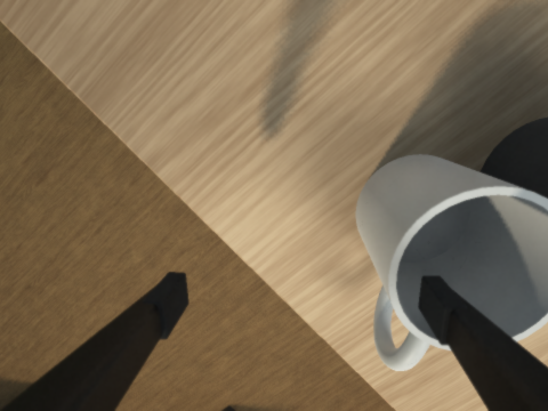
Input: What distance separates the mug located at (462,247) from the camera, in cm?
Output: 17.8 cm.
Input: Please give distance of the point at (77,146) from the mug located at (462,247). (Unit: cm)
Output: 120.7 cm.
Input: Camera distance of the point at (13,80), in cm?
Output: 104.0 cm.
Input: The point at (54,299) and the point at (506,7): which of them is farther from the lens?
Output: The point at (54,299).
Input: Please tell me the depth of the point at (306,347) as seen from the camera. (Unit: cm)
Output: 126.0 cm.
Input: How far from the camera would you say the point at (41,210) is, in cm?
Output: 117.1 cm.
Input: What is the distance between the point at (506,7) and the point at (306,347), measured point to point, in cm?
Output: 129.8 cm.
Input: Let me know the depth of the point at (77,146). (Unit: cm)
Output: 108.7 cm.
